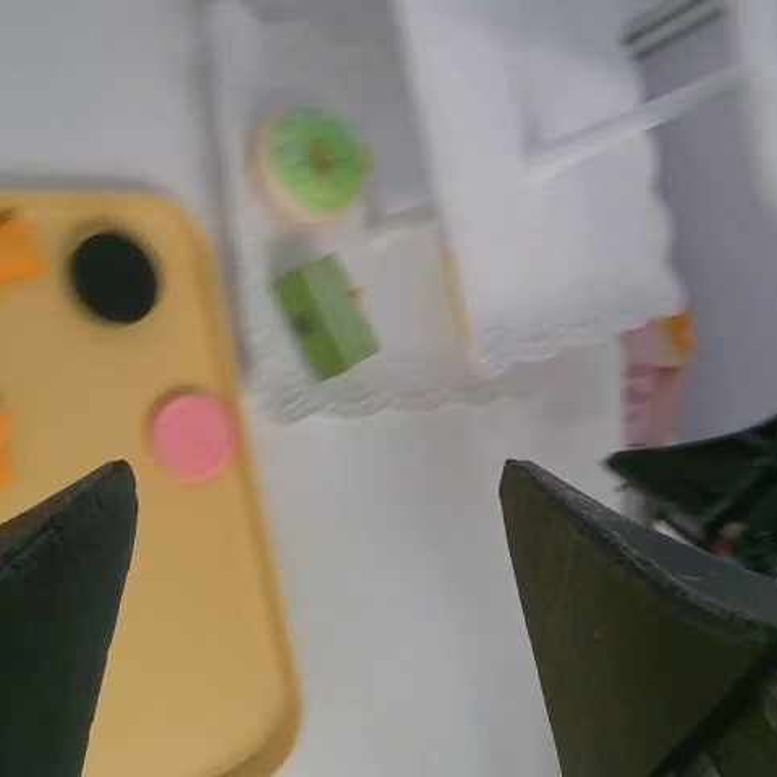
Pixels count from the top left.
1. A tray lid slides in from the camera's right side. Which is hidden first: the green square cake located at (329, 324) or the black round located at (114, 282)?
the green square cake
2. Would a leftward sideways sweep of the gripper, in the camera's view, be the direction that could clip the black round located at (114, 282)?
yes
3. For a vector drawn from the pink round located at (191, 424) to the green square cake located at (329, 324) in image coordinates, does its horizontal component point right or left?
right
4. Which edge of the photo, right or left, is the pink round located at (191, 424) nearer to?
left
